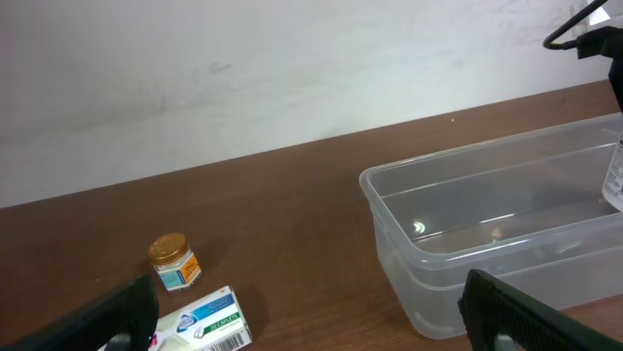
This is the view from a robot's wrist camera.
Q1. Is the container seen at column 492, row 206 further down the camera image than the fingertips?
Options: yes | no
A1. no

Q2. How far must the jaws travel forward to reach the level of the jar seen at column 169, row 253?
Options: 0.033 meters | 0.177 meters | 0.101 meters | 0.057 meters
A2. 0.177 meters

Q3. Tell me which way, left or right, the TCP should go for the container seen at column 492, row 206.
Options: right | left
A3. right

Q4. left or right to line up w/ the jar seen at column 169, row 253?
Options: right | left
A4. left

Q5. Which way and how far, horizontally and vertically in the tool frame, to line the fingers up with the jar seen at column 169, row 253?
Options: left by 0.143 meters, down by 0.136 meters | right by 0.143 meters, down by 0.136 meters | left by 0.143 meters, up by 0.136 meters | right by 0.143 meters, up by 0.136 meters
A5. left by 0.143 meters, down by 0.136 meters

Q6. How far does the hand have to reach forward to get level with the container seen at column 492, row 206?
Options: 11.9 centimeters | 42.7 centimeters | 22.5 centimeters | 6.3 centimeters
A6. 22.5 centimeters

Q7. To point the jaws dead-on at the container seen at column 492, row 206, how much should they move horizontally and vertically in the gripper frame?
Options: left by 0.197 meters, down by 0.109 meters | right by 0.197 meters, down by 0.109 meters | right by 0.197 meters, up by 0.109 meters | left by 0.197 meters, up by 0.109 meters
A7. right by 0.197 meters, down by 0.109 meters

